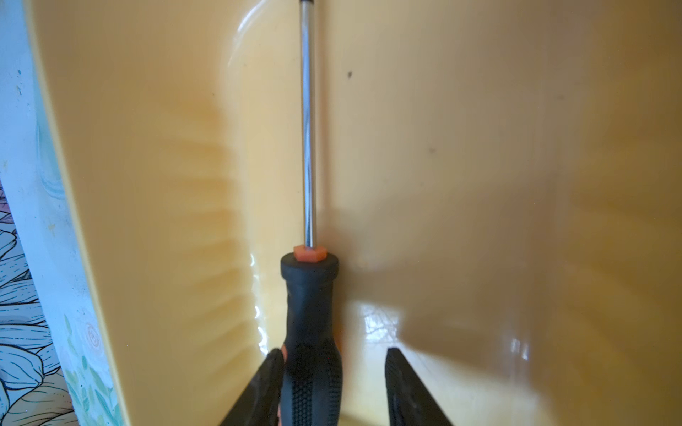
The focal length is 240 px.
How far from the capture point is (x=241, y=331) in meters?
0.135

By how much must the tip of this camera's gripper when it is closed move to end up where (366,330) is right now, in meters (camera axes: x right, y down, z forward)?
(0.016, 0.001, 0.026)

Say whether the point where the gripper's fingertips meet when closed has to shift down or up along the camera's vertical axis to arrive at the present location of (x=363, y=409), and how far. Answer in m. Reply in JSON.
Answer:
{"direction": "down", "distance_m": 0.047}

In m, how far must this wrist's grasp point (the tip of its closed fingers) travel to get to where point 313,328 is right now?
0.013

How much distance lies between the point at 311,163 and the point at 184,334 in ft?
0.303

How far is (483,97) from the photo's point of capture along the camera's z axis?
0.257 feet

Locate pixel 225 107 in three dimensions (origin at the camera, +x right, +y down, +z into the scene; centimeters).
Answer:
(-5.3, -5.1, 11.5)

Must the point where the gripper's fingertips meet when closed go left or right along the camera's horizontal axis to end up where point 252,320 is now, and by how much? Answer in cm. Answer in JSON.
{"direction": "left", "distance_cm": 4.8}

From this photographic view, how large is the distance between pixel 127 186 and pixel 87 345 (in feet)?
1.135

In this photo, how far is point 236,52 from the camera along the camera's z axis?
0.361 ft

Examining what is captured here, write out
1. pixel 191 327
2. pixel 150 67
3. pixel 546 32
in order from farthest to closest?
pixel 191 327 > pixel 150 67 > pixel 546 32

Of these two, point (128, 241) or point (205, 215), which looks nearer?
point (128, 241)

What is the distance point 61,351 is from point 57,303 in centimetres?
9.0

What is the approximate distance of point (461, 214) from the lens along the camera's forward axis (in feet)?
0.292

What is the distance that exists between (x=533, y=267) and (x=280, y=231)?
0.349 ft

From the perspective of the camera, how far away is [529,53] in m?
0.071

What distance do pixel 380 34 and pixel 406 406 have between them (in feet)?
0.376

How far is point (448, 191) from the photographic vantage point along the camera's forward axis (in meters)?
0.089

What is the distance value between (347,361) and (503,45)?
14.2 centimetres

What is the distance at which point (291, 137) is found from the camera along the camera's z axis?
111 mm

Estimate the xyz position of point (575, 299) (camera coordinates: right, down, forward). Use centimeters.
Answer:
(7.9, 2.4, 7.8)

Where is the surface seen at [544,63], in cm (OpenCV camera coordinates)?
(6.1, -4.4, 7.0)

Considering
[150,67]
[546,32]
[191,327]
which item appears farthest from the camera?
[191,327]

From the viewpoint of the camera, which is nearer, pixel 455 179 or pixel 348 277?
pixel 455 179

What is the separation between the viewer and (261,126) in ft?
0.378

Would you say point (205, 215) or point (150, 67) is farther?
point (205, 215)

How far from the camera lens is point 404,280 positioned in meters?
0.106
